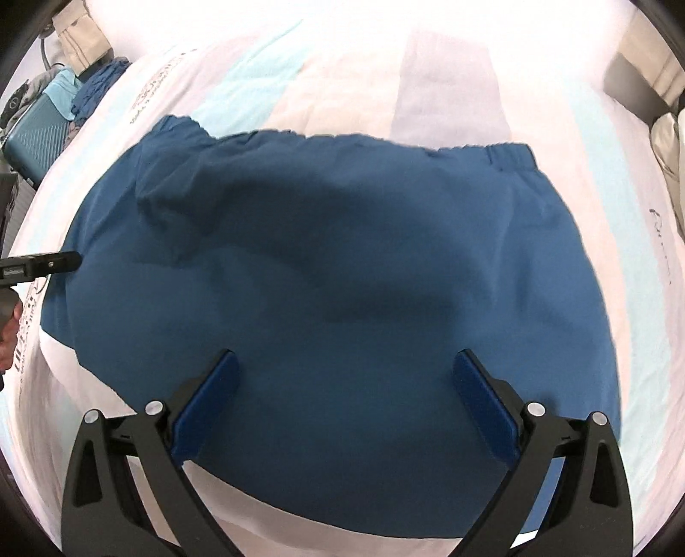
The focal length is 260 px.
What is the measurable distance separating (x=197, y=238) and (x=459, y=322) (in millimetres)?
161

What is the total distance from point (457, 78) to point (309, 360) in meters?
0.358

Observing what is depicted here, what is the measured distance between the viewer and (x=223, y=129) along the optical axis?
23.8 centimetres

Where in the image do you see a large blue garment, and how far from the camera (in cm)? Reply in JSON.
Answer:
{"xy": [342, 266], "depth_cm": 13.0}

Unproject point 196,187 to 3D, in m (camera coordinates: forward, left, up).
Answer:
(0.143, 0.096, 0.057)

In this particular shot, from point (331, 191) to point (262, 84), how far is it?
26.6 centimetres

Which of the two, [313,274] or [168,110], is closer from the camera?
[313,274]

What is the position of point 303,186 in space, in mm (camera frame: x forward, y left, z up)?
(136, 23, 49)

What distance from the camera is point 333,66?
265 mm

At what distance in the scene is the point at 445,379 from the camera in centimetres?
11.3

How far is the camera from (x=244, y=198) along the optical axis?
0.462ft

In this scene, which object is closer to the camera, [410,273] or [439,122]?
[410,273]

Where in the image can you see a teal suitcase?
(34, 142)

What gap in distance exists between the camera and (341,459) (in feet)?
0.339

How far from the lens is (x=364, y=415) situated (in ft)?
0.364

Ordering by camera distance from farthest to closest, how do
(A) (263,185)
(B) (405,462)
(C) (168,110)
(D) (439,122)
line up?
(C) (168,110) → (D) (439,122) → (A) (263,185) → (B) (405,462)

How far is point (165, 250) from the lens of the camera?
150 mm

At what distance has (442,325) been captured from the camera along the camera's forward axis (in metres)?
0.121

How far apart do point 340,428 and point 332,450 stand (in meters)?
0.012
